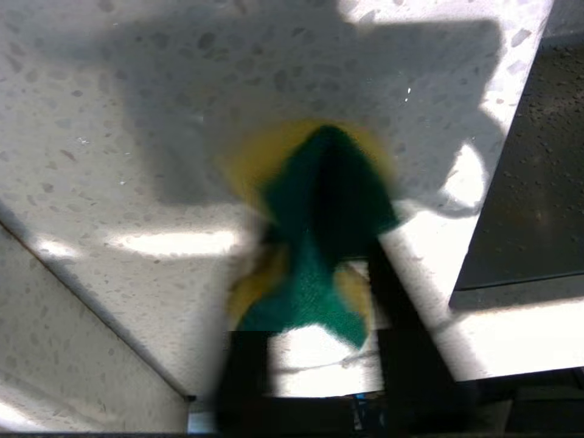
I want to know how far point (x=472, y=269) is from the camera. 20.7 cm
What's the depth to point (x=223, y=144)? 10.9 cm
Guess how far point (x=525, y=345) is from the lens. 23.0 cm
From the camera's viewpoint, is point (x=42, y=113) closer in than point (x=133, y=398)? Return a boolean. true
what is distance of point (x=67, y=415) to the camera 14.3 cm
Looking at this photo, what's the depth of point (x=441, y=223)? 14.0 cm
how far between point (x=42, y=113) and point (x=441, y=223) 12.6 cm
